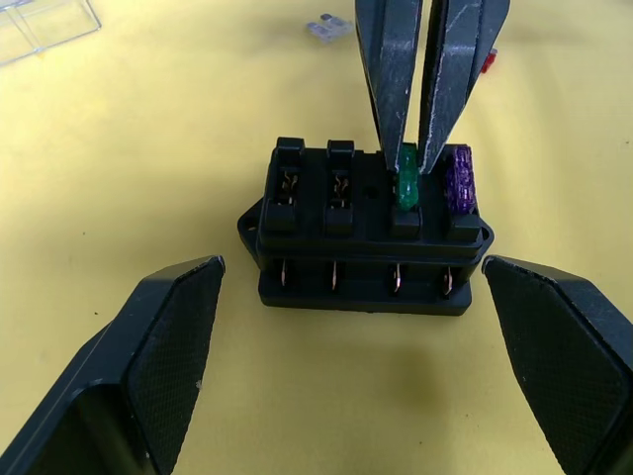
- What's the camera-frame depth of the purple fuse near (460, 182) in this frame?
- 99 millimetres
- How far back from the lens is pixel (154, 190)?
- 142 millimetres
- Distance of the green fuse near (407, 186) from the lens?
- 98 millimetres
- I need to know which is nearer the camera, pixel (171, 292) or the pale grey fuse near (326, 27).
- pixel (171, 292)
